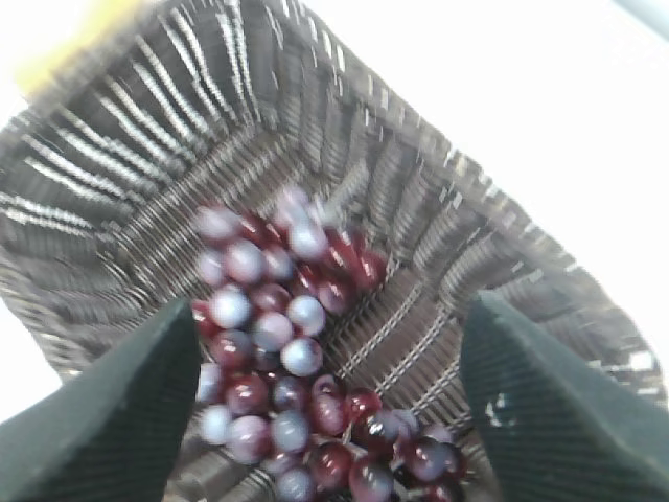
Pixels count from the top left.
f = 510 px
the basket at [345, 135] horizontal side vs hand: right
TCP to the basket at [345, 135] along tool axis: 16.9 centimetres
